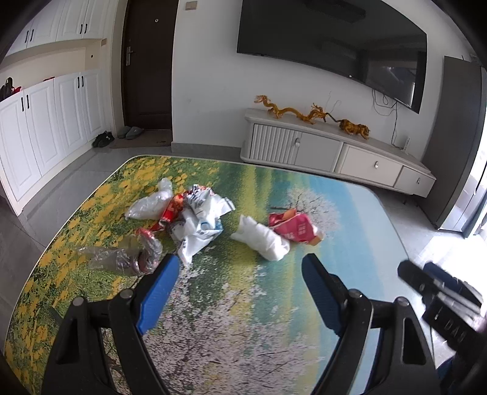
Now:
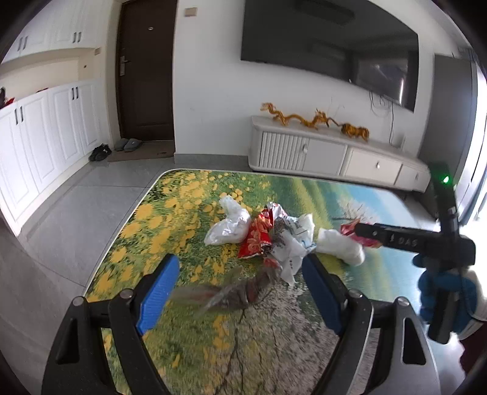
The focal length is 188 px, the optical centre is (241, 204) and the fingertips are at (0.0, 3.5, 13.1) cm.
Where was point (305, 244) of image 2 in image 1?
[207, 226]
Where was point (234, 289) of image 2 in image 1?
[126, 254]
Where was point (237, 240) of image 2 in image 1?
[154, 216]
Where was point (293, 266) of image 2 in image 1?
[187, 246]
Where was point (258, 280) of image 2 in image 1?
[145, 251]
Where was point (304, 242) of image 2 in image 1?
[208, 224]
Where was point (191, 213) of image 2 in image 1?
[135, 193]
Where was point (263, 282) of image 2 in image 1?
[146, 253]
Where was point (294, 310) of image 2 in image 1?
[180, 290]
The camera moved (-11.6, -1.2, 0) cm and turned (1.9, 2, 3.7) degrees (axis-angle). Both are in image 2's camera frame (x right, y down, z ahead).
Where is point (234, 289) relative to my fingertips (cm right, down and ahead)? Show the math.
In image 1: (126, 254)
Lens distortion: too large to triangulate
Estimated depth ~ 16.5 cm
Right of the camera ~ -0.6 cm
Down from the camera ~ 8.1 cm
From the fingertips = (right, down, depth) - fingertips = (-0.6, 8.1, 16.5) - (0.0, 3.5, 13.1) = (-0.6, 4.6, 3.4) cm
Would the fingertips close on that exact spot? no
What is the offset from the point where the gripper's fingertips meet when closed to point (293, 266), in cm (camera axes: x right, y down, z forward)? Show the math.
In image 1: (187, 246)
Lens distortion: small
With the camera's turn undone = (187, 246) rotated by (-1.9, -2, -3.7) degrees = (182, 257)
Shift in x = 182 - 293 = -111 px
Pixels from centre = 182 - 241 = -59 px
Depth = (focal length * move right - pixels from centre * move ahead) / shift = (188 * (-11.6) - (-59) * 0) / (-111) = (-2180.8 - 0) / (-111) = -2180.8 / (-111) = 19.6 cm
Right of the camera ~ 5.9 cm
Down from the camera ~ 7.0 cm
From the fingertips = (right, down, depth) - fingertips = (5.9, 7.0, 19.6) - (0.0, 3.5, 13.1) = (5.9, 3.5, 6.5) cm
Would the fingertips close on that exact spot? no
